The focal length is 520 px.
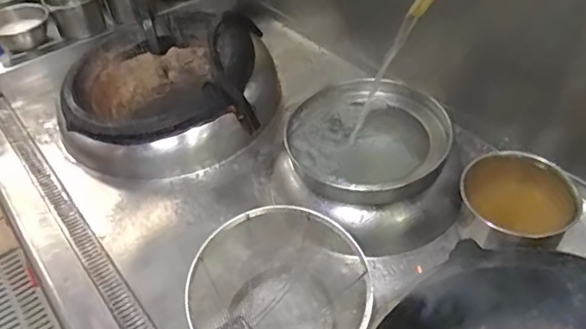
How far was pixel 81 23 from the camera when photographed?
1.54 meters

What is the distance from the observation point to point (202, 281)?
0.89m

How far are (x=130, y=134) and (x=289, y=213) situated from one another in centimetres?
44.1

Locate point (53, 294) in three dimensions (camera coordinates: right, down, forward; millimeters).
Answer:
(-412, 224, 903)

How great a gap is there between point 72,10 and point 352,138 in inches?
37.67

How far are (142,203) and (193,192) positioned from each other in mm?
108

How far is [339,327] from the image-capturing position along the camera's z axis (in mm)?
834

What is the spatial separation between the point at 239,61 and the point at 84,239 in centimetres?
49.4

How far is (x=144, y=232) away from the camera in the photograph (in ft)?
3.46

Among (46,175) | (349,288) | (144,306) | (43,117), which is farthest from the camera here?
(43,117)

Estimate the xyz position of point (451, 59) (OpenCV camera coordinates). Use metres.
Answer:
(0.386, -0.254, 1.273)

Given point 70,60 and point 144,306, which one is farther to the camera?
point 70,60

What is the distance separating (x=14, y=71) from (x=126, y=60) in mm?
320

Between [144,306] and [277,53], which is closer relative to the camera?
[144,306]

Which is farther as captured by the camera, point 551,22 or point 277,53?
point 277,53

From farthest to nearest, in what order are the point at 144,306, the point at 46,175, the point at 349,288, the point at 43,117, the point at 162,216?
the point at 43,117 > the point at 46,175 > the point at 162,216 > the point at 144,306 > the point at 349,288

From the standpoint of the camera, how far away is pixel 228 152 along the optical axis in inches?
47.23

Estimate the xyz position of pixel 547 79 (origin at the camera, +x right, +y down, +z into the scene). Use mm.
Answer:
(539, -180, 1110)

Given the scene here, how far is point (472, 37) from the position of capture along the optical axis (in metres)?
1.24

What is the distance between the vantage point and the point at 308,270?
91.6 centimetres

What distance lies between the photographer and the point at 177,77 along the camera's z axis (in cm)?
144.7

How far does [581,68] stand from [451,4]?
31.6 centimetres

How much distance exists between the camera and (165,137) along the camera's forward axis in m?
1.13
